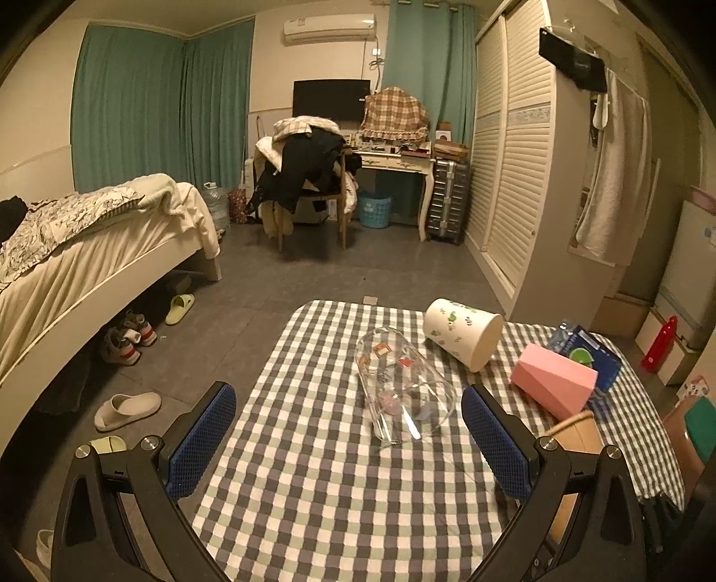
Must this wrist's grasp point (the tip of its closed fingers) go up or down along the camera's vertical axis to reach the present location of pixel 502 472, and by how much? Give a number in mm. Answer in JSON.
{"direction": "down", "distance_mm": 19}

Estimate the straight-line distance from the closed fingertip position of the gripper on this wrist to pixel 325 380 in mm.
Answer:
144

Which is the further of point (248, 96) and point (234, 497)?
point (248, 96)

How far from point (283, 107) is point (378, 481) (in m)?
2.917

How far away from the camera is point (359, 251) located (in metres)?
1.896

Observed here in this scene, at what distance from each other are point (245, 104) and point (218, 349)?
103.39 inches

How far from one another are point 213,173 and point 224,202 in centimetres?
81.4

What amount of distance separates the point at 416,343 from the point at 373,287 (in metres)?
1.160

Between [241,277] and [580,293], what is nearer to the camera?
[580,293]

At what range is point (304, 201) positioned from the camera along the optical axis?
7.022ft

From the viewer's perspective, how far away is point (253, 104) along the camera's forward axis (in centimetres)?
215.8

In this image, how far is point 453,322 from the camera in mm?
282

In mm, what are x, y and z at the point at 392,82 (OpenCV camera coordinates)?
(399, -1999, 1843)

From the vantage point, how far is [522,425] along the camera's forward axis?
0.236 feet

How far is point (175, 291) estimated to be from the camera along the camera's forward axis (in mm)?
1268

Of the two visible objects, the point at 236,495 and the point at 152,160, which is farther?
the point at 152,160

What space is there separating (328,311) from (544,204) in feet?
3.601

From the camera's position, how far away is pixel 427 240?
2.204 metres

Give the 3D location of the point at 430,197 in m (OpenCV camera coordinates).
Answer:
(0.654, -0.855, 1.984)

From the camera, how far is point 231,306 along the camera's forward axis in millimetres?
1266

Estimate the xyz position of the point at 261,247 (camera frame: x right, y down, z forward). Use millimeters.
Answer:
(-626, -421, 1905)

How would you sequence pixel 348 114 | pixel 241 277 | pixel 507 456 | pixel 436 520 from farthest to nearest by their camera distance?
pixel 348 114, pixel 241 277, pixel 436 520, pixel 507 456

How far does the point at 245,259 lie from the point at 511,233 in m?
1.678

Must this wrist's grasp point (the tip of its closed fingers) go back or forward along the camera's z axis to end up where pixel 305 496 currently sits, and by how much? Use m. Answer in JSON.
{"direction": "forward", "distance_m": 0.035}

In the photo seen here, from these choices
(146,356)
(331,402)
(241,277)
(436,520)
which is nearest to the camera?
(436,520)

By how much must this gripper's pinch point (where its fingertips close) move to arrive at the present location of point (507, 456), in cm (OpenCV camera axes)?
(5.0, 1.3, -6.4)

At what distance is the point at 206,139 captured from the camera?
7.967ft
